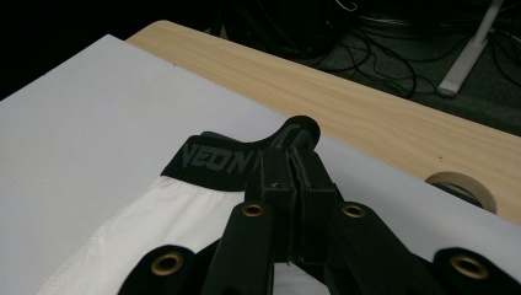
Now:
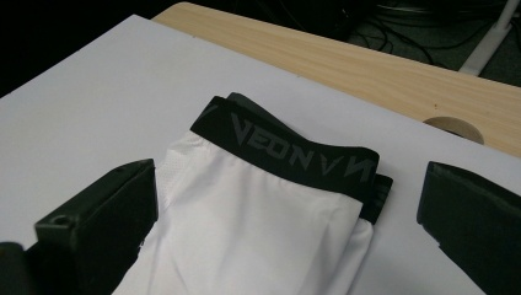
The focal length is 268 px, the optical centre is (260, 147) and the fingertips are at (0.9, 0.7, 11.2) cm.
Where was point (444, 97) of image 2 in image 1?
[448, 148]
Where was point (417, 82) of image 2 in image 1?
[418, 129]
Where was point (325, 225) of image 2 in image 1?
out of view
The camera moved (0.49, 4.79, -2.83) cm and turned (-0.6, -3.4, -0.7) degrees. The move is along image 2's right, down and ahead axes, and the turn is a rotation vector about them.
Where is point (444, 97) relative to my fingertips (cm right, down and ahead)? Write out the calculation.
In image 1: (448, 148)
Lens distortion: small
With the camera's turn undone = (448, 148) rotated by (0.6, 3.4, 0.7) degrees = (473, 148)
Parallax in y = 148 - 97 = 51 px
Pixels from centre = 148 - 147 = 1 px
Depth = (focal length · move down - pixels from centre · move ahead) / parallax = (268 · 4.79 - 1 · (-2.83)) / 51 = (1283.72 - (-2.83)) / 51 = 1286.55 / 51 = 25.2 cm
Right of the camera ≈ 17.5 cm
Down from the camera ≈ -4.7 cm
From the fingertips = (right, down, depth) - fingertips = (17.5, -4.7, 25.2) - (0.9, 0.7, 11.2) = (16.6, -5.4, 14.0) cm
Between the fingers? no
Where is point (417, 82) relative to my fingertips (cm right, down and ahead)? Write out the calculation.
In image 1: (418, 129)
Lens distortion: small
With the camera's turn undone = (418, 129) rotated by (0.6, 3.4, 0.7) degrees = (441, 128)
Parallax in y = 128 - 82 = 46 px
Pixels from centre = 128 - 147 = -19 px
Depth = (focal length · move down - pixels from centre · move ahead) / parallax = (268 · 4.79 - (-19) · (-2.83)) / 46 = (1283.72 - 53.77) / 46 = 1229.95 / 46 = 26.7 cm
Right of the camera ≈ 15.8 cm
Down from the camera ≈ -6.5 cm
From the fingertips = (right, down, depth) - fingertips = (15.8, -6.5, 26.7) - (0.9, 0.7, 11.2) = (14.9, -7.2, 15.5) cm
Between the fingers? no
